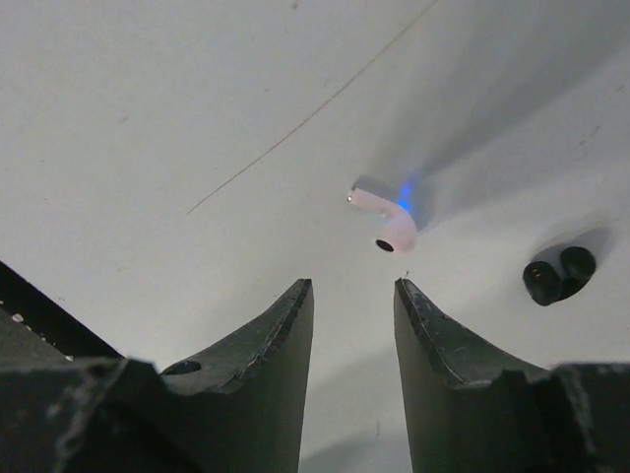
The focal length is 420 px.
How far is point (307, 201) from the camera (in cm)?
16.5
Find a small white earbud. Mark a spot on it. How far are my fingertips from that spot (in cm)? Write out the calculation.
Where the fingertips would meet: at (353, 287), depth: about 14.9 cm
Small white earbud: at (396, 236), depth: about 16.4 cm
Ahead = object depth - fingertip depth = 16.4 - 14.9 = 1.5 cm
Right of the fingertips: about 1.6 cm
Down from the fingertips: about -1.8 cm
Total distance = sqrt(ahead^2 + right^2 + down^2) = sqrt(1.5^2 + 1.6^2 + (-1.8)^2) = 2.8 cm
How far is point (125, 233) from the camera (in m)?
0.182
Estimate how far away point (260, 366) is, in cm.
7.3
